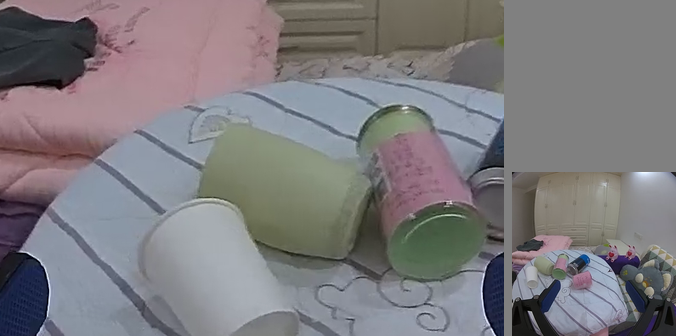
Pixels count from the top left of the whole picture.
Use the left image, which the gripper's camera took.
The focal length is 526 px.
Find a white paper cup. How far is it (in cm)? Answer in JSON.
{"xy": [220, 298], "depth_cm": 25.6}
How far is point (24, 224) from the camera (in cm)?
95.8
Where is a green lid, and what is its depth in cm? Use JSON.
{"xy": [436, 242], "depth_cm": 30.9}
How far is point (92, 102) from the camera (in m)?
0.947
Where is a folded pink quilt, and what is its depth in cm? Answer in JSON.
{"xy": [72, 90], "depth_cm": 100.2}
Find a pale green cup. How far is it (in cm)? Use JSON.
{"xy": [283, 192], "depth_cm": 33.6}
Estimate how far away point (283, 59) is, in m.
2.079
